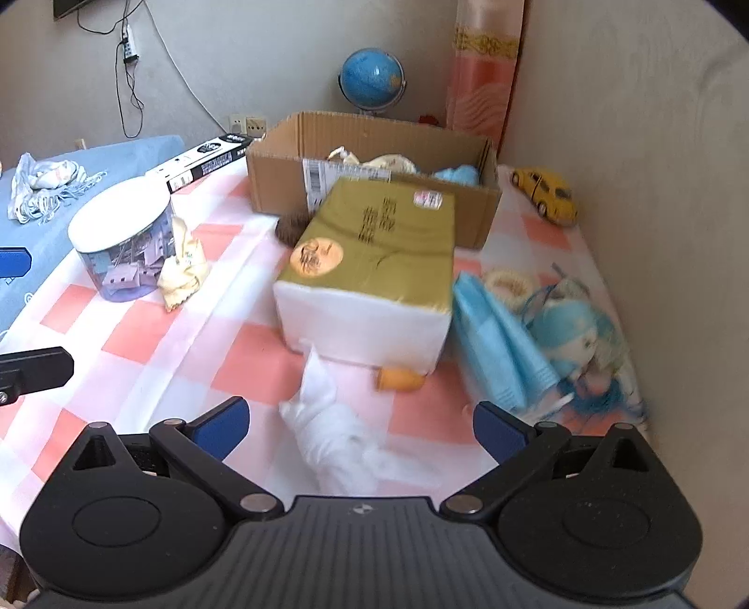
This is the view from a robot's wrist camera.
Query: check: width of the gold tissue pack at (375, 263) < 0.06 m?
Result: No
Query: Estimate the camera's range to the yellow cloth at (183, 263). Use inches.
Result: 9.7 in
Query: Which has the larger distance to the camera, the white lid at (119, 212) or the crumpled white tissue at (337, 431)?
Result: The white lid
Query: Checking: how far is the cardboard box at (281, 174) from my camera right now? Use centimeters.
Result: 28.6 cm
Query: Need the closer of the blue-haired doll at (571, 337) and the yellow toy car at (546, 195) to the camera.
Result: The blue-haired doll
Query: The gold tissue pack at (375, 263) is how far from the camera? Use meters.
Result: 0.191 m
